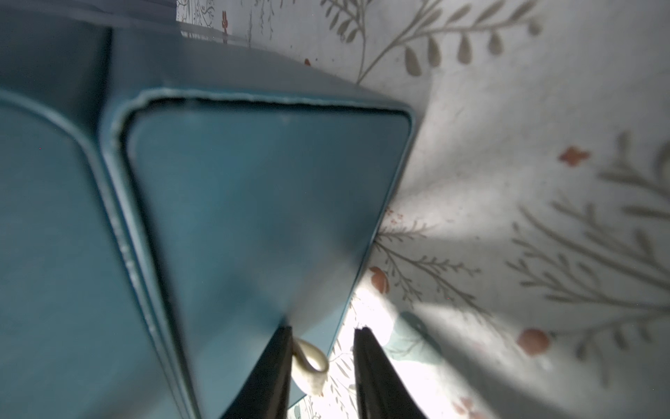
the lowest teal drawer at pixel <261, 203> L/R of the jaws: Left.
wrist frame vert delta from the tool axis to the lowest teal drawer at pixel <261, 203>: Up by 64 mm.
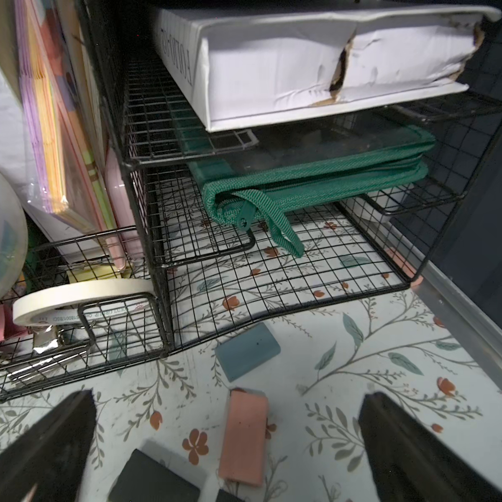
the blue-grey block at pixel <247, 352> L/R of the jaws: Right.
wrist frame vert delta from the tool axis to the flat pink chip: Down by 83 mm.
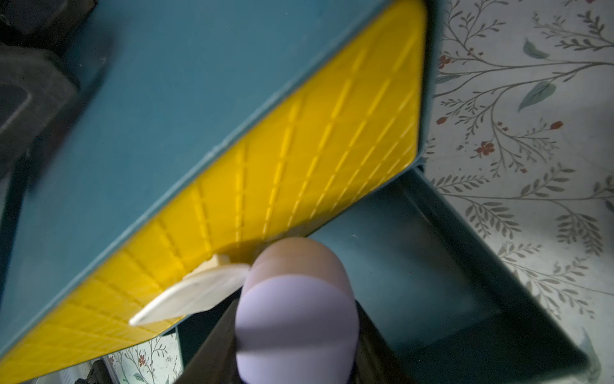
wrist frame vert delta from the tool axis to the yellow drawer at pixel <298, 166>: Up by 68 mm.
